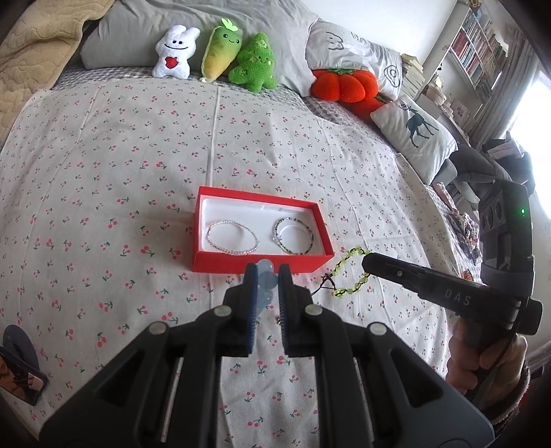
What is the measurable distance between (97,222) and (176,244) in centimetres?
12.0

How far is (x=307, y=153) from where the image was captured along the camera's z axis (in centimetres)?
47.9

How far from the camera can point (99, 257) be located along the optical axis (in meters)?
0.195

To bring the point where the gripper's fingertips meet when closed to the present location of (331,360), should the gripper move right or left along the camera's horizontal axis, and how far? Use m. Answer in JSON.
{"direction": "right", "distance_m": 0.019}

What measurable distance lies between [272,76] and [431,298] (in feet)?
2.294

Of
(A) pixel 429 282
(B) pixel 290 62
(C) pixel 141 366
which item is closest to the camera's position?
(C) pixel 141 366

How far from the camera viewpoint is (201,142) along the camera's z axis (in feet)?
1.227

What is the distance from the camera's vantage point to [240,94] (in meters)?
0.475

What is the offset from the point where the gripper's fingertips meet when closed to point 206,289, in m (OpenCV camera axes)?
(-0.071, 0.052, 0.103)

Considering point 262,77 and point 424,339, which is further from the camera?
point 262,77

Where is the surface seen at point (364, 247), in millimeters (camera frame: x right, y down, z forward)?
(191, 60, 376)

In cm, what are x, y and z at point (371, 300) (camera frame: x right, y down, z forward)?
(18.0, 14.2, 30.8)

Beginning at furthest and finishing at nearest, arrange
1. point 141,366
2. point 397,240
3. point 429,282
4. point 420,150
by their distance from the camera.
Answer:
point 420,150
point 397,240
point 429,282
point 141,366

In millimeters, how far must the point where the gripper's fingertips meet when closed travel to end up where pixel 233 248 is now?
120

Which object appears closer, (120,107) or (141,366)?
(141,366)

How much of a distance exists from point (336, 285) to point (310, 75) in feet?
2.609

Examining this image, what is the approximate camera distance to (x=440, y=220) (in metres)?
0.474

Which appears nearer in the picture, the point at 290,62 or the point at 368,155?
the point at 368,155

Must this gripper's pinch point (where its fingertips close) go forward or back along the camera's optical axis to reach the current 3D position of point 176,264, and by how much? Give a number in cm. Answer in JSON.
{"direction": "forward", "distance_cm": 10.5}

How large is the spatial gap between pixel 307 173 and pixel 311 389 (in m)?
0.395

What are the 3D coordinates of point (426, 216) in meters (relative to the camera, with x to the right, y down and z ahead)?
(0.484, 0.000, 0.505)

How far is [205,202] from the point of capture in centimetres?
26.0

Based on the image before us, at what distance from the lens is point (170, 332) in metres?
0.066

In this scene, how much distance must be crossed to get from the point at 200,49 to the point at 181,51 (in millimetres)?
68

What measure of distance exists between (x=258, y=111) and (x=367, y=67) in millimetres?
766

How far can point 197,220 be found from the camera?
229 mm

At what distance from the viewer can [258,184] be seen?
1.179ft
